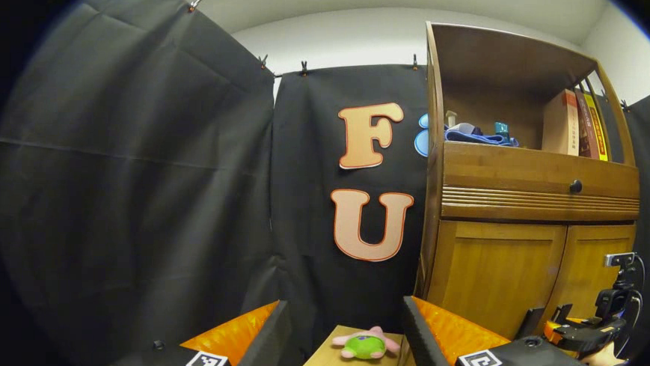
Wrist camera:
Input: Where in the image do you see the shoe cabinet, and how far from the camera (in m)? Write None for anything that's not in the picture.
Output: 524,219, 0.321 metres
Input: How much greater is the camera distance to the spot at pixel 279,77 than to the spot at pixel 222,307, in m? Number only.
Output: 0.498
